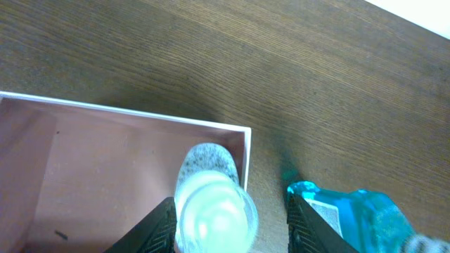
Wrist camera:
(1) How much should the hand move in the plane at right angles to the fingers to point right at the teal bottle at (351, 211)? Spell it out.
Solution: ninety-five millimetres to the right; fifty-seven millimetres down
(2) Guess how far the teal bottle at (351, 211) is from the lens. Spell it out.
Solution: one hundred sixty-eight millimetres
